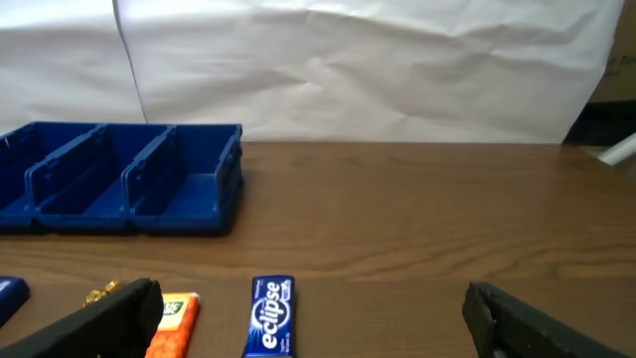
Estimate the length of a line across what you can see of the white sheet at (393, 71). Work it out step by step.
Physical size ≈ 79.9 cm
Endpoints: (138, 71), (603, 71)
Size in the image = 603 - 138 = 465 px
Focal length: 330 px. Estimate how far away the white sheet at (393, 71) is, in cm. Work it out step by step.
Depth = focal length × physical size / size in the image = 330 × 79.9 / 465 = 56.7 cm
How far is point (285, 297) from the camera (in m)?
0.281
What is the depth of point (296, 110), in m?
0.594
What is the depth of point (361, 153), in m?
0.585
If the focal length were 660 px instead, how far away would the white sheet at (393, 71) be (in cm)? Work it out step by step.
Depth = focal length × physical size / size in the image = 660 × 79.9 / 465 = 113.4 cm
